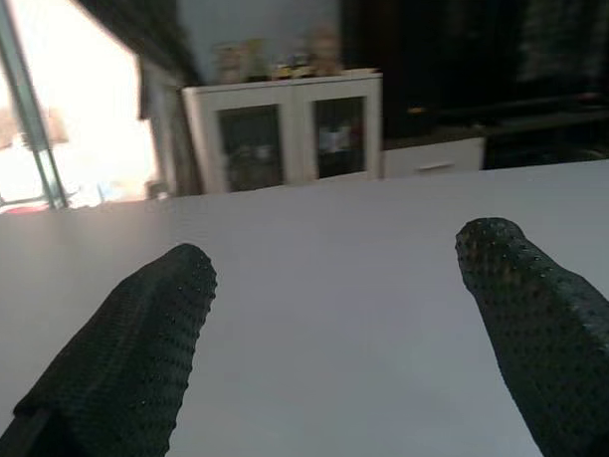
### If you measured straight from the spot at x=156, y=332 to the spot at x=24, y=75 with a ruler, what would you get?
157.5 centimetres

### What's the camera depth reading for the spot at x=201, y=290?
9.2 centimetres

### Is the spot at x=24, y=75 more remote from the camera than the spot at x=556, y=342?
yes

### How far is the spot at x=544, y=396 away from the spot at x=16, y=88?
163.0 centimetres

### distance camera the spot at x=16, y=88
129.1 centimetres

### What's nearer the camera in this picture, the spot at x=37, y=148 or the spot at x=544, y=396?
the spot at x=544, y=396

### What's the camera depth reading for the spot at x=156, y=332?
6.9 centimetres

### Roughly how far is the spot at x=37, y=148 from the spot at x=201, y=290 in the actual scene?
157.7 centimetres

